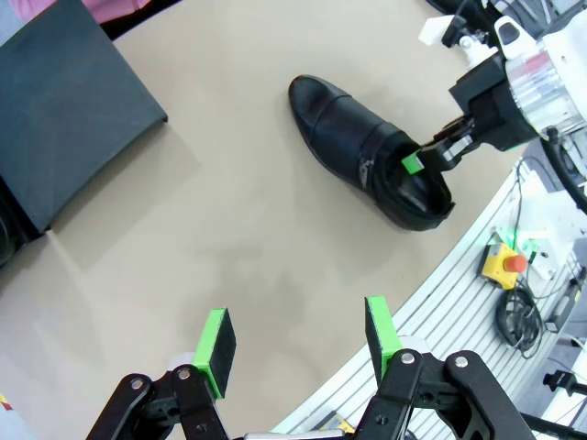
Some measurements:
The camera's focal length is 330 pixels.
The width of the textured black shoe @ [359, 147] is 95 millimetres.
Along the camera's viewing axis, the textured black shoe @ [359, 147] is 401 millimetres out.
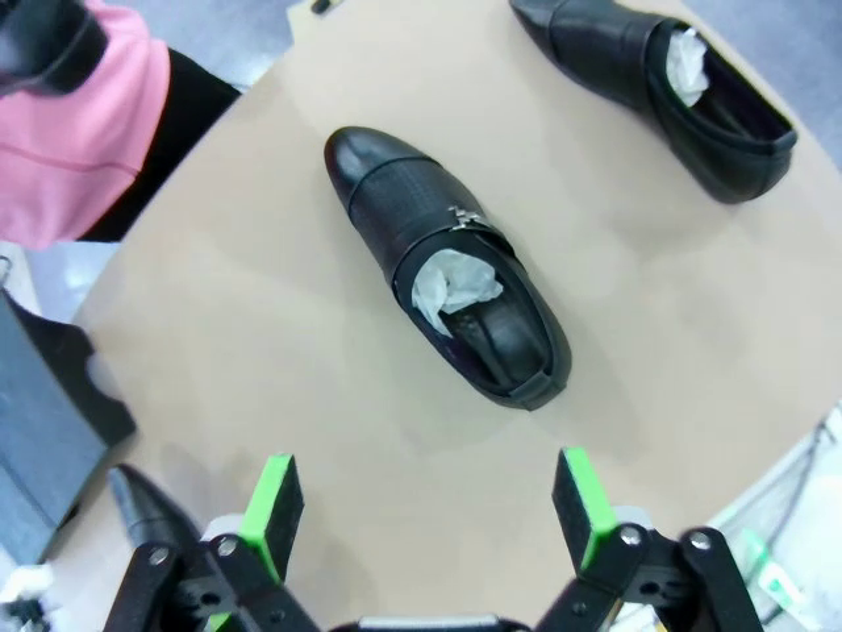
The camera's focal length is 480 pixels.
The width of the glossy black shoe @ [408, 207] is 78 millimetres.
Along the camera's viewing axis, the glossy black shoe @ [408, 207] is 325 millimetres out.
